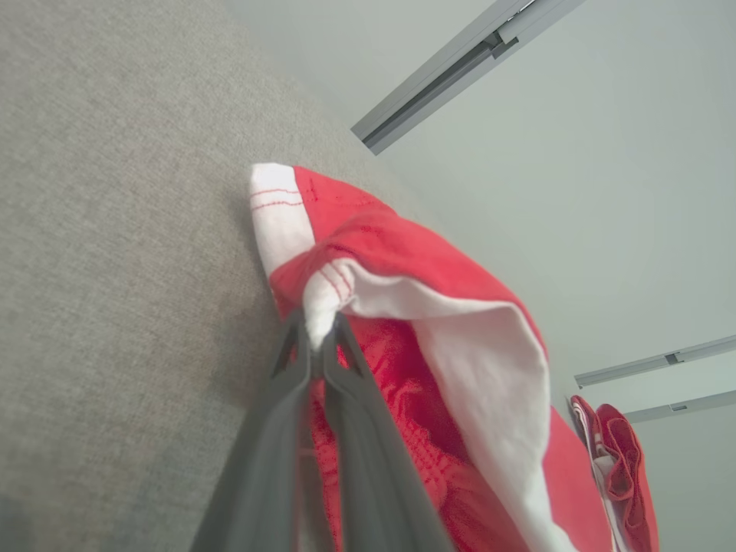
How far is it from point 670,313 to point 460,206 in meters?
0.63

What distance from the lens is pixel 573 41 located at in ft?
1.71

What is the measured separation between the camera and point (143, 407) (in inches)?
3.80

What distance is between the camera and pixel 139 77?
0.14 meters

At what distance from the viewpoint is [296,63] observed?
0.53 meters

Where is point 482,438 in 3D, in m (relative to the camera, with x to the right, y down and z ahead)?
(0.032, 0.046, 0.112)

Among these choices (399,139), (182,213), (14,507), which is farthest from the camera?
(399,139)

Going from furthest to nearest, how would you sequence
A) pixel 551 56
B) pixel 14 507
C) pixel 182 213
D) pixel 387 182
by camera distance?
pixel 551 56, pixel 387 182, pixel 182 213, pixel 14 507

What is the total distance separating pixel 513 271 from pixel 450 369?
0.83 m

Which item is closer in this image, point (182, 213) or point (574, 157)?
point (182, 213)

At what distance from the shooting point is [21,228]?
3.47 inches

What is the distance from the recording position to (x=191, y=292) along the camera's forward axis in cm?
12.1

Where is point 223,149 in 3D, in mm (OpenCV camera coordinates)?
(-65, -57, 164)

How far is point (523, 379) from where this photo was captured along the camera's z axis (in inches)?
4.19

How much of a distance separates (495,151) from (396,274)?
24.95 inches

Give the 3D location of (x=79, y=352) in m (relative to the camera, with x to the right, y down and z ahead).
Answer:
(-0.074, 0.020, 0.089)

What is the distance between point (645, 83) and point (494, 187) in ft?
0.83

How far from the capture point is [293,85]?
0.27 m

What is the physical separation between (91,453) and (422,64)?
0.59m

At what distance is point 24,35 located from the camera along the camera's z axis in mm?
109

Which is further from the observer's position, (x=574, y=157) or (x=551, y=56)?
(x=574, y=157)

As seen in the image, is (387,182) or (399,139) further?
(399,139)

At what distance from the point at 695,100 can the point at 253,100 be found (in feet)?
2.23
